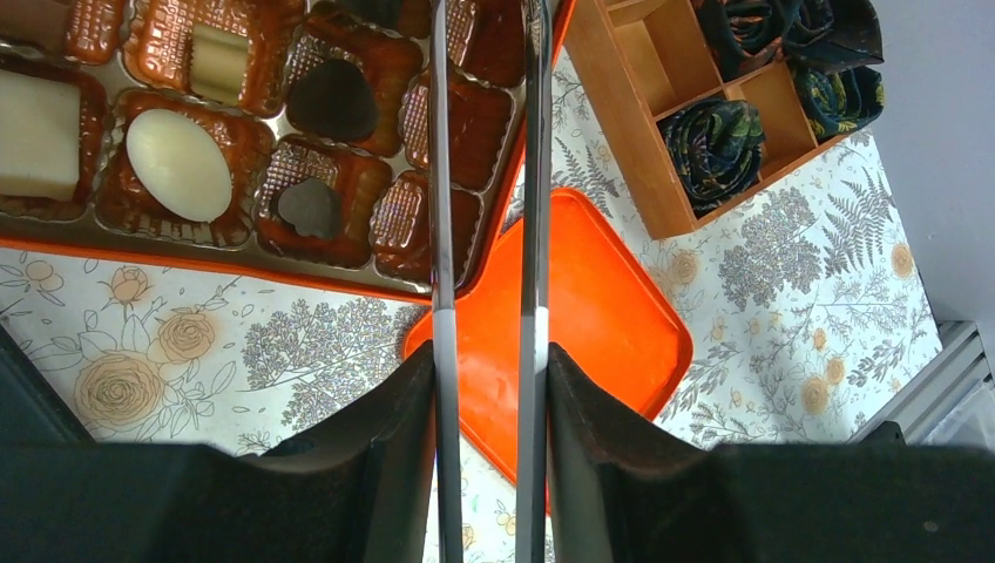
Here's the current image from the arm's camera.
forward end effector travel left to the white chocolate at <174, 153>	55 mm
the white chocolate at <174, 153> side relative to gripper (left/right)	left
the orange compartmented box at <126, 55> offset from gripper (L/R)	left: 115 mm
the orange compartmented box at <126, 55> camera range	156 mm
